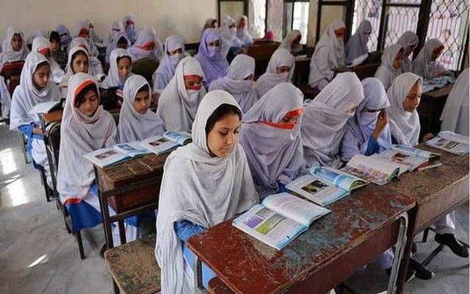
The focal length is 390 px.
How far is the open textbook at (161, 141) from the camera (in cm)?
234.4
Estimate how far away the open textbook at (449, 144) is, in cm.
236.1
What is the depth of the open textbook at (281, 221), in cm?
143.2
